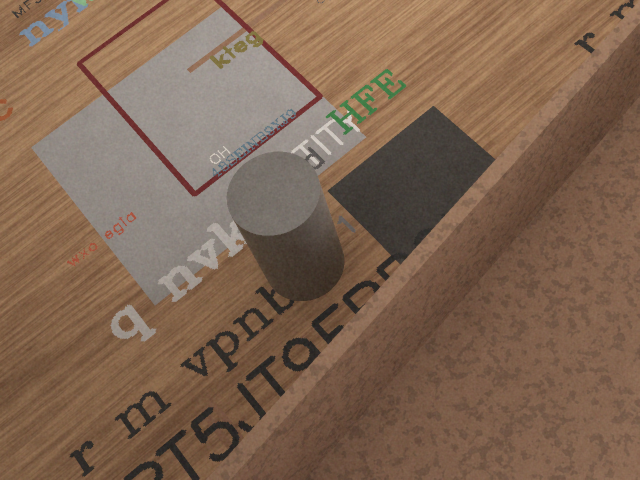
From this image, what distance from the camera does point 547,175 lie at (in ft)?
1.145

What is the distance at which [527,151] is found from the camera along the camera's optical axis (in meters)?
0.309

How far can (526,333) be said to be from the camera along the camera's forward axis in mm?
351

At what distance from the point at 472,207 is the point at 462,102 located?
0.124m

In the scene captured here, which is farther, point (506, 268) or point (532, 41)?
point (532, 41)

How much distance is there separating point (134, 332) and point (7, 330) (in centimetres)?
6.2

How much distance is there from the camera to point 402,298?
298 millimetres

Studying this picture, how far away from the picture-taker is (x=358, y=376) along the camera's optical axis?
31.3 centimetres

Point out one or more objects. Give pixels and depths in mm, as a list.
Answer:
- cylinder (287, 224): 320 mm

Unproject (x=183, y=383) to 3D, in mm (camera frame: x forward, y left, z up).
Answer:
(372, 59, -62)

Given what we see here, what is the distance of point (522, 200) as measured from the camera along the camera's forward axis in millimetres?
342

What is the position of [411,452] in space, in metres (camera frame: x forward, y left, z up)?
(0.338, -0.036, -0.084)

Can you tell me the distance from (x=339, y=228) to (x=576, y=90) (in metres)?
0.126

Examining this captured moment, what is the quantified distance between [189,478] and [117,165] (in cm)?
16.1

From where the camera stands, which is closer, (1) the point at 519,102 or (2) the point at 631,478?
(2) the point at 631,478

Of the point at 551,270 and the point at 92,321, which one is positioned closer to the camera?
the point at 551,270

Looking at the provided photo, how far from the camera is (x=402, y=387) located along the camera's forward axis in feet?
1.148

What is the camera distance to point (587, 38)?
0.414 metres
